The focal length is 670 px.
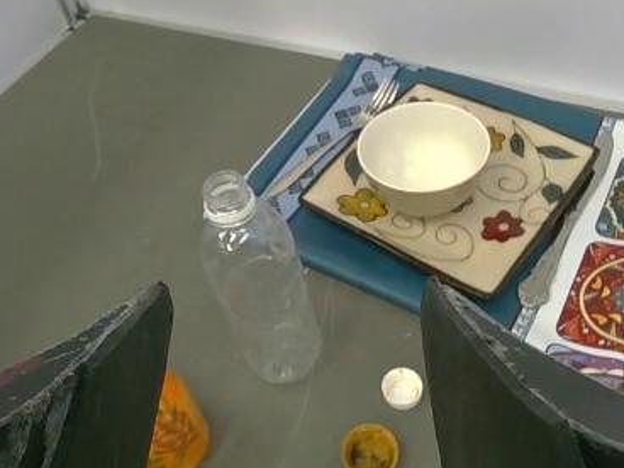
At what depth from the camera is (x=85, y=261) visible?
2.155ft

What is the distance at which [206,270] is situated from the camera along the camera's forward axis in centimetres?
44.2

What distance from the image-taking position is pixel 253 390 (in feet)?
1.777

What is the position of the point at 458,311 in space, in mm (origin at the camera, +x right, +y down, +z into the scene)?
(27, 14, 125)

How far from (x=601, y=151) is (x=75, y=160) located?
56.7 centimetres

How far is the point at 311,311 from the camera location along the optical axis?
0.496 metres

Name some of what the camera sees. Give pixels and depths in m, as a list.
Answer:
- orange cap (370, 453): 0.494 m
- white cap (402, 389): 0.517 m

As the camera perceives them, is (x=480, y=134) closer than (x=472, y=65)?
Yes

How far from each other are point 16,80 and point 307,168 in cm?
46.5

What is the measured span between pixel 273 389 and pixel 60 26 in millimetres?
742

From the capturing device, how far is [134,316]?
119 millimetres

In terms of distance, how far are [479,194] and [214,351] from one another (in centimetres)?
28.1

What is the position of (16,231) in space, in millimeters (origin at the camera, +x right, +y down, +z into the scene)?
(-312, -3, 698)

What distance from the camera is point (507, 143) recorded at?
2.158ft

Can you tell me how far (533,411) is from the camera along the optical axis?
82mm

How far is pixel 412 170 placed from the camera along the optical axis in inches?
24.42

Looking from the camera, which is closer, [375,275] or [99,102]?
[375,275]

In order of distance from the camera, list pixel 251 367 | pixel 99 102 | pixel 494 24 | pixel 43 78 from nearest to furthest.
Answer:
pixel 251 367 → pixel 494 24 → pixel 99 102 → pixel 43 78
